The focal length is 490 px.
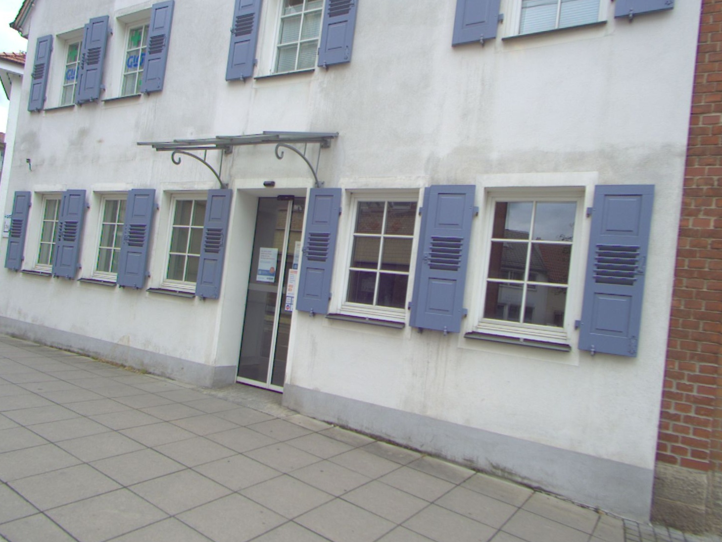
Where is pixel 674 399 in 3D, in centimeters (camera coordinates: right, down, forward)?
(247, 97, 385)

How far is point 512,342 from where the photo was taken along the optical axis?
14.3 feet

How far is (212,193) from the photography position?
20.5ft

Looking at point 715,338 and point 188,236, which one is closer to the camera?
point 715,338

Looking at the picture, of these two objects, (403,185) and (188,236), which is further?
(188,236)

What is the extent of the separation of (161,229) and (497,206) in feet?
15.1

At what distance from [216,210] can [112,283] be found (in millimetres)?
2496

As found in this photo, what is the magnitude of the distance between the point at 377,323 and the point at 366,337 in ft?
0.64

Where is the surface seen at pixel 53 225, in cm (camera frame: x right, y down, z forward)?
(-553, -79, 872)

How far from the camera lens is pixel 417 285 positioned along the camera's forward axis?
4.78m

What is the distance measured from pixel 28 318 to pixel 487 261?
7.65 m

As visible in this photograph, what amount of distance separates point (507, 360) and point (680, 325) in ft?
4.44

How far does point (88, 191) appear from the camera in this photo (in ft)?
25.1

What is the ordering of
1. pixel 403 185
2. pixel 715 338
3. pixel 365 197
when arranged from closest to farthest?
1. pixel 715 338
2. pixel 403 185
3. pixel 365 197

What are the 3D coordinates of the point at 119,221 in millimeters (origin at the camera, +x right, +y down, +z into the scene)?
(-3735, -731, 7524)

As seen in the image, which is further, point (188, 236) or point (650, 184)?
point (188, 236)

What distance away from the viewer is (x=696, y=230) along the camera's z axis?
394 centimetres

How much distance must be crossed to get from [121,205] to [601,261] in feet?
22.1

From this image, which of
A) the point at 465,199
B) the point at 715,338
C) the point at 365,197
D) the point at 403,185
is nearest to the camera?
the point at 715,338

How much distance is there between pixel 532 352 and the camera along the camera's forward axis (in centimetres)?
430

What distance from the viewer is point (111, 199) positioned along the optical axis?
7.64 metres

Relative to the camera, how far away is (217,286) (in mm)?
6066

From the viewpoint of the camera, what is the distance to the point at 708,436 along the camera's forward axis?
3.72 meters
